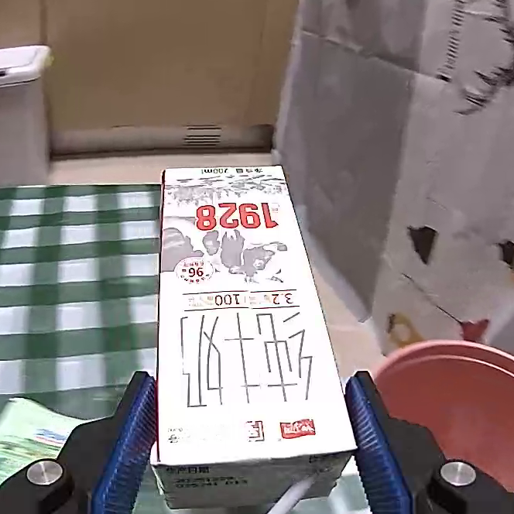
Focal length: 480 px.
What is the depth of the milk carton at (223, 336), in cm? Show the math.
Physical span ≈ 4.6 cm
Endpoints: (158, 339), (327, 333)
Span in the image = sqrt((327 - 158)^2 + (339 - 333)^2) = 169 px
Distance from the camera = focal length * physical span / span in the image = 480 * 4.6 / 169 = 13.1 cm
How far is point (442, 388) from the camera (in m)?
0.453
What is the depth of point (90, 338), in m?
0.346
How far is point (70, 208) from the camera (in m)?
0.481
